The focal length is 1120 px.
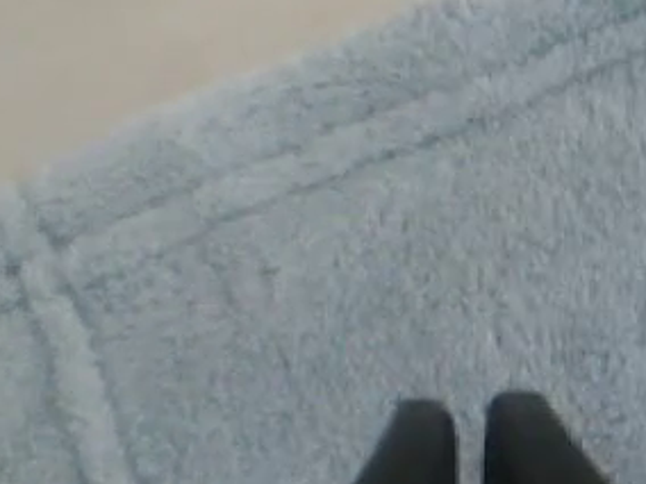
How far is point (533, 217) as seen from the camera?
0.554 feet

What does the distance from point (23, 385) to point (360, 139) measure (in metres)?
0.062

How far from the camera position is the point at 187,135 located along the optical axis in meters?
0.183

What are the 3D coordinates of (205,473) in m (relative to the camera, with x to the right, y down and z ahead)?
(-0.016, 0.033, 0.163)

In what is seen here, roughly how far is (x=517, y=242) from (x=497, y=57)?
3.2 cm

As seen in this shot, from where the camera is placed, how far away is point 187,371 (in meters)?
0.169

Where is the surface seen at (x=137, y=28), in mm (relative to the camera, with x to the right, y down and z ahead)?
(-30, -35, 192)

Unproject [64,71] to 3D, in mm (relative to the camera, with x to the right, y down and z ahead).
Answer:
(-42, -28, 191)

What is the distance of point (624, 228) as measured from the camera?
166 millimetres

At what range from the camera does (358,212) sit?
174 mm

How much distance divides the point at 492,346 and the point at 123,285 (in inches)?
2.23

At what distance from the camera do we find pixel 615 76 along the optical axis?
17.6 cm

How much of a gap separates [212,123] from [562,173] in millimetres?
56

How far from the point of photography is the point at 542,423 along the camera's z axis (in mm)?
106

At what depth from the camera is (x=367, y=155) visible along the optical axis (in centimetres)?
17.7

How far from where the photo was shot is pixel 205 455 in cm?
16.4

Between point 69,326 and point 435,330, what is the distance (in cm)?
5.5

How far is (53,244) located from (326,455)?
0.179ft
